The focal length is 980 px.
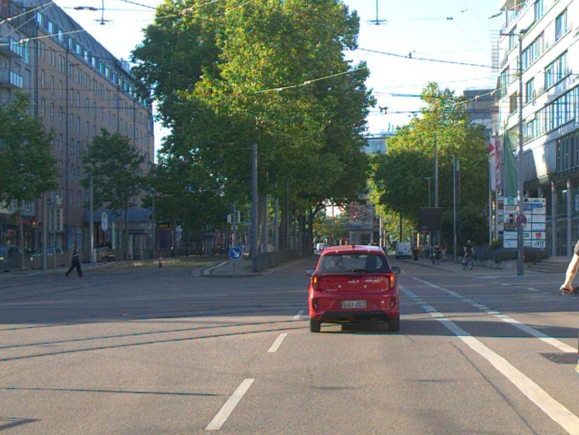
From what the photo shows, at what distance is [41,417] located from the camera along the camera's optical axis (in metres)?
8.54

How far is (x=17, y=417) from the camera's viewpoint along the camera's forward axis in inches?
336

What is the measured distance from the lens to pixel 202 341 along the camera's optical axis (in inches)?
608

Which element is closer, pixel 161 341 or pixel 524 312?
pixel 161 341

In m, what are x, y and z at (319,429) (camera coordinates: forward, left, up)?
(7.73, -0.24, -1.59)

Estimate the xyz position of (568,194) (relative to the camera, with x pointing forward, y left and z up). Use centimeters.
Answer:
(7653, -2222, 173)

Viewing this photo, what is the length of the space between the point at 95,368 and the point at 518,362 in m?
5.06

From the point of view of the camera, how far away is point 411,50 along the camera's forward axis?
21.8m

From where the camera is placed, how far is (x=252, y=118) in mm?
56469

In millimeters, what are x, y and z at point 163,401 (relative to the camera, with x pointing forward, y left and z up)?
(9218, 1161, -1624)

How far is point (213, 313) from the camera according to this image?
844 inches

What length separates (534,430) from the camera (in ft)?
25.0

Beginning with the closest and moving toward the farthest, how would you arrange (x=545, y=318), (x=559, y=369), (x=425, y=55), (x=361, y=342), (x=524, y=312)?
(x=559, y=369), (x=361, y=342), (x=545, y=318), (x=524, y=312), (x=425, y=55)

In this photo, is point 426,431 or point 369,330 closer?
point 426,431

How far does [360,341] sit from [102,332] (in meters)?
5.16

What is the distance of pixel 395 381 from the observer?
10306 mm

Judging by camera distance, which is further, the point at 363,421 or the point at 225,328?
the point at 225,328

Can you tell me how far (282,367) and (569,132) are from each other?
6720 centimetres

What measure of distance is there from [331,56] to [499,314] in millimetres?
55204

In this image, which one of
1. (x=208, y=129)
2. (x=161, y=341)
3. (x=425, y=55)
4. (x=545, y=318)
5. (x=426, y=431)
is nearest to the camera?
(x=426, y=431)

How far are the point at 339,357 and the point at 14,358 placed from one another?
14.5ft

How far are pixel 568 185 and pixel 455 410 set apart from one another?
7122cm

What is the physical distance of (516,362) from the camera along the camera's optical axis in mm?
11772
